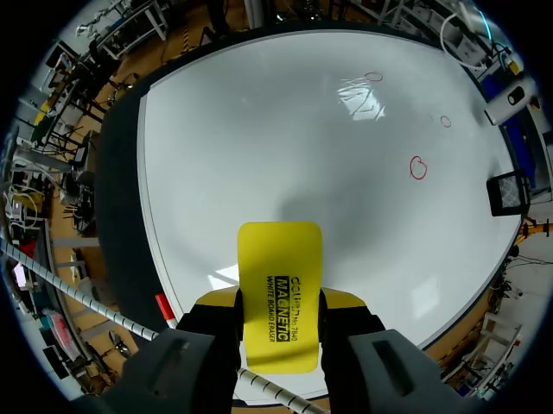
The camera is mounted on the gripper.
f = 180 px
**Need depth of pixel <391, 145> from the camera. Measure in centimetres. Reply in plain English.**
From where the picture was taken, pixel <391, 145> is about 18.6 centimetres away.

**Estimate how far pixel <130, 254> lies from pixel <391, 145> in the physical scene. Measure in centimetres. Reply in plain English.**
The actual distance between pixel <391, 145> and pixel <130, 254> is close to 38.4 centimetres.

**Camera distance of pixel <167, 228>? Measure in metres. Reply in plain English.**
The z-distance from the camera to pixel <167, 228> is 0.190 metres.

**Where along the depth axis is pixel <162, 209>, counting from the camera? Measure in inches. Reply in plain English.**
Looking through the camera, pixel <162, 209> is about 7.6 inches away.

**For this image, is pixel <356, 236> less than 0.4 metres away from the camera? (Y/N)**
Y

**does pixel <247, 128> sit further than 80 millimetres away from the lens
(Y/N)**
Y

